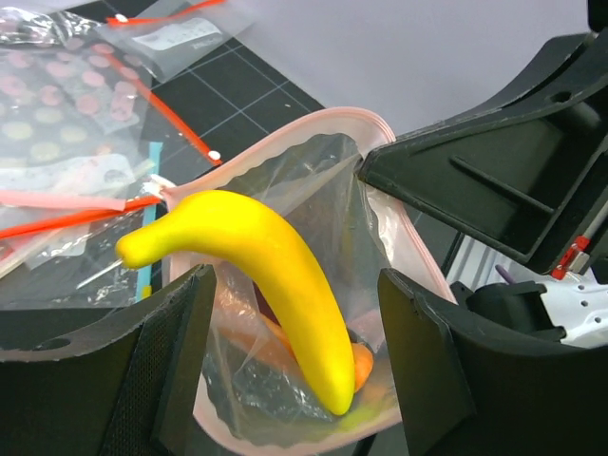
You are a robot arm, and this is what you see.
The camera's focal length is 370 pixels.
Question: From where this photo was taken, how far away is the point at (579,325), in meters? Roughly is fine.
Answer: ~0.36 meters

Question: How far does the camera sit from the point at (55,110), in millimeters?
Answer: ~459 millimeters

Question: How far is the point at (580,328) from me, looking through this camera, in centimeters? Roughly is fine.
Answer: ~36 centimeters

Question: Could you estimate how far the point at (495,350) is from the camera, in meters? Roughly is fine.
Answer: ~0.06 meters

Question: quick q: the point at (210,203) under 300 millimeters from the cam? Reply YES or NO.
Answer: YES

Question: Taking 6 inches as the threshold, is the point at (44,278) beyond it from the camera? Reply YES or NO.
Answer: YES

